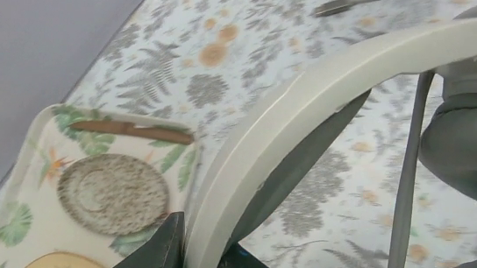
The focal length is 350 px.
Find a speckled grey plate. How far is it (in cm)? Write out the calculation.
Location: (112, 193)
Edges: (61, 205), (167, 184)
Apparent span = √((167 - 61)² + (205 - 184)²) = 108 px
True span ≈ 16.3 cm
Distance = focal length × true span / apparent span = 350 × 16.3 / 108 = 52.8 cm
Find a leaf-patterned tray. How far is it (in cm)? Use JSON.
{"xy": [36, 144], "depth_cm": 57.6}
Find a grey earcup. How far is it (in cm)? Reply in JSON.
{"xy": [457, 136], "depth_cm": 12.0}
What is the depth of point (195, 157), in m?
0.479
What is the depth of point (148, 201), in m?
0.474
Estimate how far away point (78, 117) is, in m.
0.564
